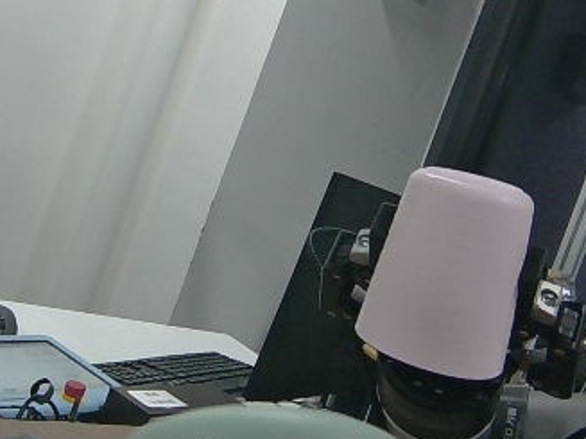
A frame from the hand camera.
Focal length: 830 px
(1) Find the distance between point (45,312) and the camera. (Unit: m)
Solution: 1.57
(2) Point (18,319) vs point (470,275): is the first one nearer the camera? Answer yes or no.
Solution: no
(3) Tell me if point (13,117) is nearer to the camera than 1 m. Answer yes or no.
Solution: no
(4) How far is it from point (199,353) over to point (470,275), in m?
Solution: 1.32
